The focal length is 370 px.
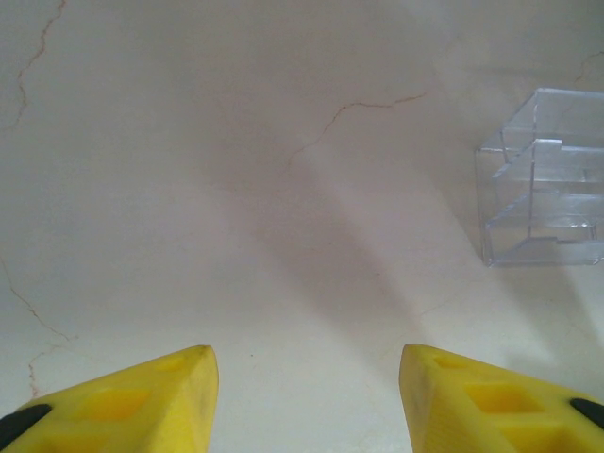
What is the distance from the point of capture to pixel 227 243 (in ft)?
0.841

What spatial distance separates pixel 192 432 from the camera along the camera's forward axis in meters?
0.076

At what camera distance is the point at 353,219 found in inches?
10.80

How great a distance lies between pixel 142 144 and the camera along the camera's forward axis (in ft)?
0.832

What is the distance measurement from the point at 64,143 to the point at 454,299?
0.977 ft

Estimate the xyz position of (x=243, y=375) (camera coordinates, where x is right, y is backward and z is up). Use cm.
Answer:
(-4.0, -24.8, -10.0)

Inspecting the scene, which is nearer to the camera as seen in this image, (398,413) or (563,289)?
(398,413)

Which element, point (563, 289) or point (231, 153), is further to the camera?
point (563, 289)

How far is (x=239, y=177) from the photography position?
0.263 m

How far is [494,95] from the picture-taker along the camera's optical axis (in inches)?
12.16

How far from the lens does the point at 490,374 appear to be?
73mm

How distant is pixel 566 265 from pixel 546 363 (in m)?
0.081

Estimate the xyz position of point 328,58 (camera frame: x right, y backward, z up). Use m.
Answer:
(0.020, -0.286, 0.130)

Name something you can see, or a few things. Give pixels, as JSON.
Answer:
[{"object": "clear plastic box", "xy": [545, 178]}]

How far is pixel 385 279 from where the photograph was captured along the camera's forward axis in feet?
0.898

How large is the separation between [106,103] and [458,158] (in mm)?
265

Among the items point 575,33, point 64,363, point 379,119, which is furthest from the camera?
point 575,33

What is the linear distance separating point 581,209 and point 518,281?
0.250 feet
